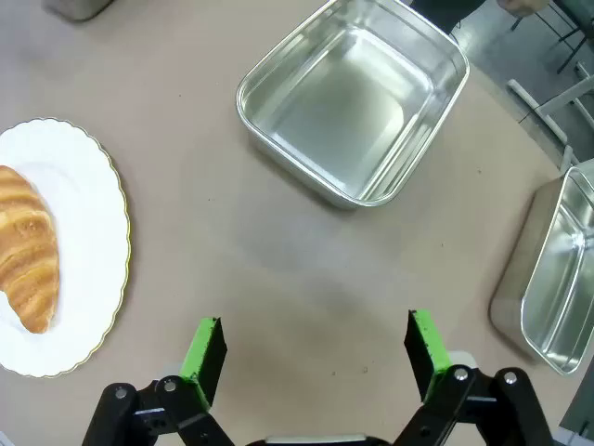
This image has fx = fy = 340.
At what distance from the camera does point 224,192 appear? In inches, please.
Answer: 10.0in
For this image, determine the depth of point 164,184. In inches, please.
Answer: 9.8in
For this image, determine the depth of point 440,32. In inches, please.
Answer: 9.4in
Give me the range from the camera to point 109,33. In inches, please.
Answer: 10.1in
Camera-to-point 252,165 range? In inches, please.
Answer: 10.2in
I want to know how far point 105,190 is from the camera. In inches, please.
Answer: 9.0in
